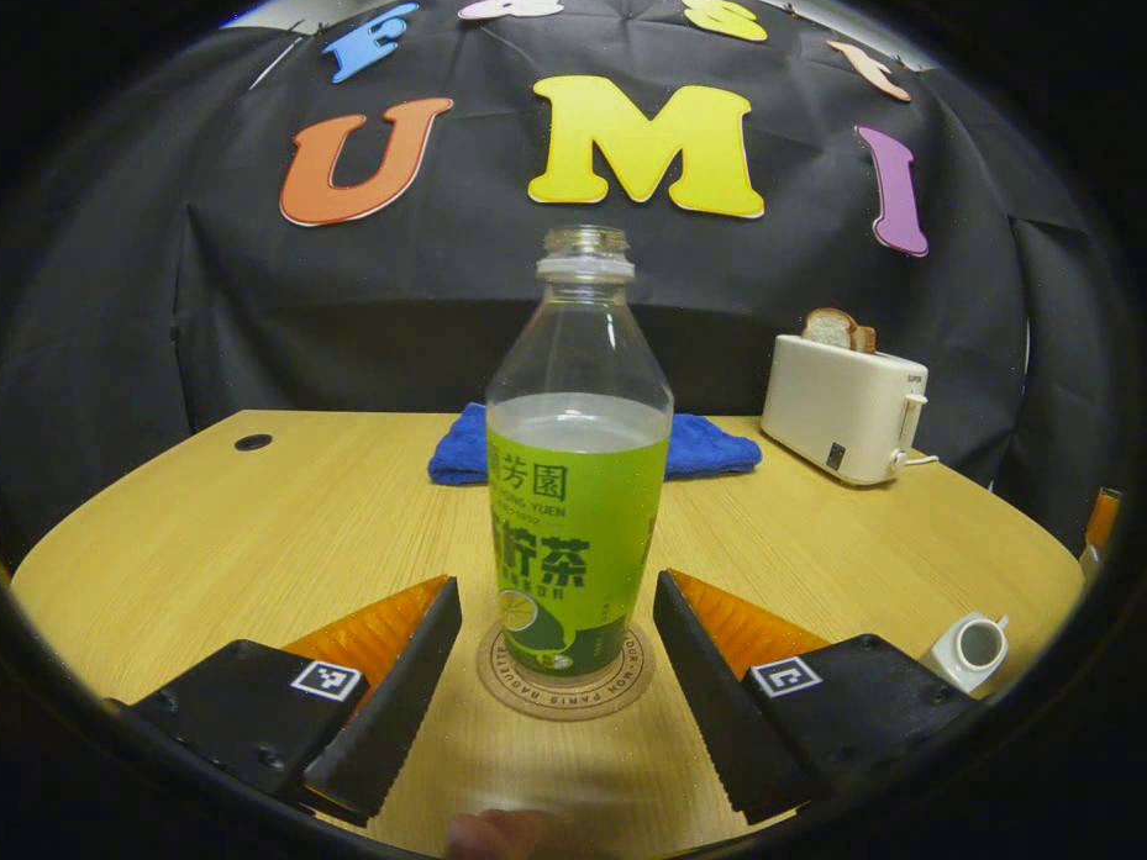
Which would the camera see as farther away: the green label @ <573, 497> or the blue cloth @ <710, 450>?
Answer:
the blue cloth
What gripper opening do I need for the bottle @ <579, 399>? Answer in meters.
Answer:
about 0.054m
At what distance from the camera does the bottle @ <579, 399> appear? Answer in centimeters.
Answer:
about 10.8cm
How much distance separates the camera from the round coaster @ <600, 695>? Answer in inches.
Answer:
about 5.5in
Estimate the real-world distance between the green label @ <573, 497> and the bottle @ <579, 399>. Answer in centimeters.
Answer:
about 3.2cm
